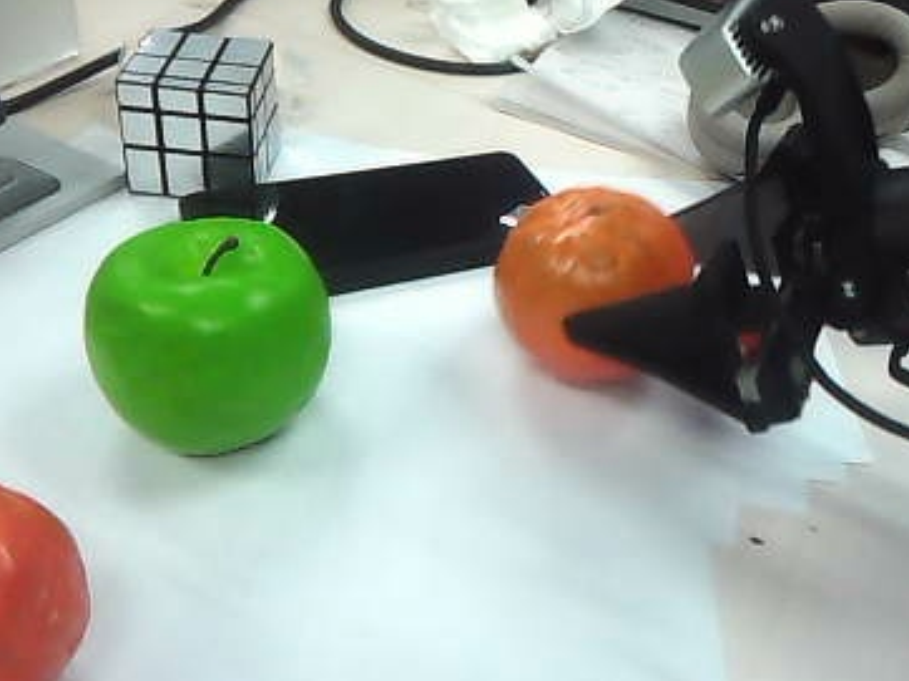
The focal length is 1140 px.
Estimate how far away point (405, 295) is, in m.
0.497
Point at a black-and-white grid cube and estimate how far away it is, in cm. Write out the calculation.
Pixel: (197, 111)
Edge pixels: (194, 33), (194, 192)
Size in pixels = 192 - 33 = 159 px
Actual size ≈ 7.5 cm
Depth = focal length × actual size / size in pixels = 1140 × 7.5 / 159 = 53.8 cm
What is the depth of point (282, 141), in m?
0.586
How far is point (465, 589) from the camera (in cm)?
37.6
